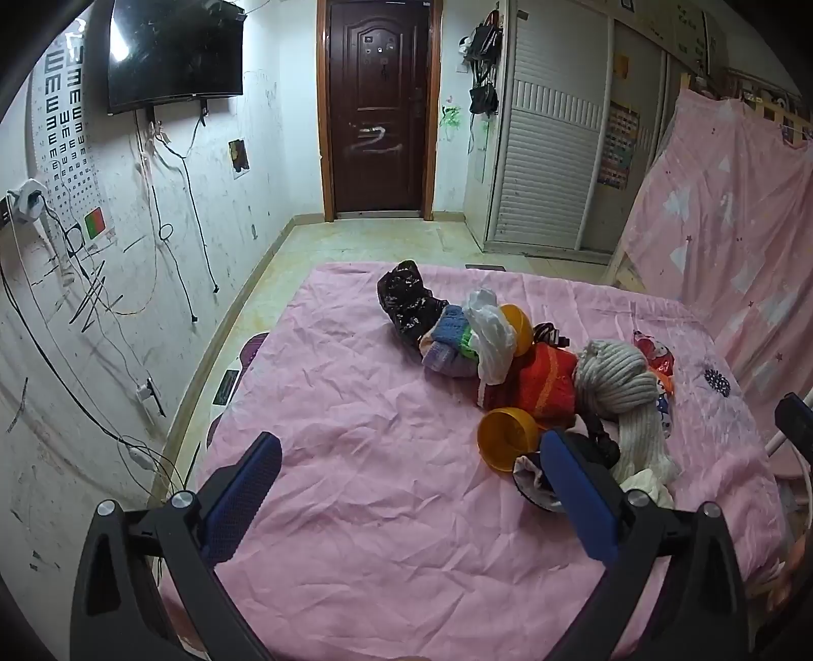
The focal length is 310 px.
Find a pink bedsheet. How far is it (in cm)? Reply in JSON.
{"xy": [385, 542], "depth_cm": 15.3}
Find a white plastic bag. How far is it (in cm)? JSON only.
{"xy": [492, 342], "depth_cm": 19.0}
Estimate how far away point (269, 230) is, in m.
1.90
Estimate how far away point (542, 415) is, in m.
0.19
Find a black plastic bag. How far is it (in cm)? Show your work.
Position in the image: (405, 299)
Opposite edges: (391, 320), (428, 289)
Span in the image = sqrt((428 - 391)^2 + (320 - 289)^2) = 48 px
True span ≈ 4.3 cm
Distance = focal length * true span / span in the image = 310 * 4.3 / 48 = 27.8 cm
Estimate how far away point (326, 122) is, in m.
1.85
